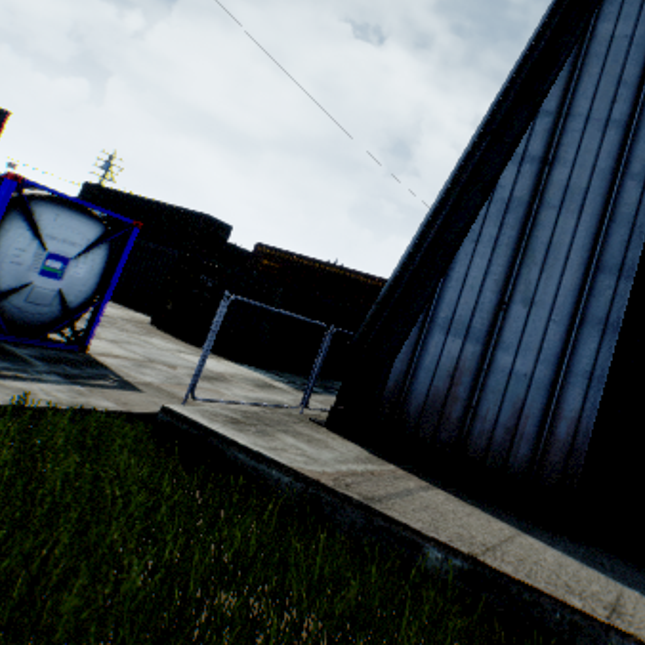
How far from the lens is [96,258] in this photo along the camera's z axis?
46.3 ft

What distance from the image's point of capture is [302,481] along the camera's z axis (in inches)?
307

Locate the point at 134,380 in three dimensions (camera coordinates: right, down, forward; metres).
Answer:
(-3.53, 1.03, 13.07)

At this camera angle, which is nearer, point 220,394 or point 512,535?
point 512,535

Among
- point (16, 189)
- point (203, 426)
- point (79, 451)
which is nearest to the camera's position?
point (79, 451)

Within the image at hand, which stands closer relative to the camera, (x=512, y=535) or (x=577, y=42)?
(x=512, y=535)

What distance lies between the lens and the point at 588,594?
640 cm

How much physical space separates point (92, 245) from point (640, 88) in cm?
1140

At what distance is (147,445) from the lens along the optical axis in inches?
354

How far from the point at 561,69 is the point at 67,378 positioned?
1030 centimetres

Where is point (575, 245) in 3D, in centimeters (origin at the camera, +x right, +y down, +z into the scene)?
(430, -130, 972)

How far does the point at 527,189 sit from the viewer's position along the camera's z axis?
10.3 metres

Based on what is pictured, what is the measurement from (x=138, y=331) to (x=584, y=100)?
1605 cm

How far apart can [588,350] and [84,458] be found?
711cm

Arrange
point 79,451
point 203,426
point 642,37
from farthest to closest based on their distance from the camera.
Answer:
point 642,37 → point 203,426 → point 79,451

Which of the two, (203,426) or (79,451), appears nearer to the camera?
(79,451)

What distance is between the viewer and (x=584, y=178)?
980 centimetres

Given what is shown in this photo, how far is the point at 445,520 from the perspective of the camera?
7.63m

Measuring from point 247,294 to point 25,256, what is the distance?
10.0m

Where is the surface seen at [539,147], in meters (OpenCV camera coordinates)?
(3.94, -3.18, 10.34)

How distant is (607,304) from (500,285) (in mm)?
1850

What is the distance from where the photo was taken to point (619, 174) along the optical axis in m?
9.49
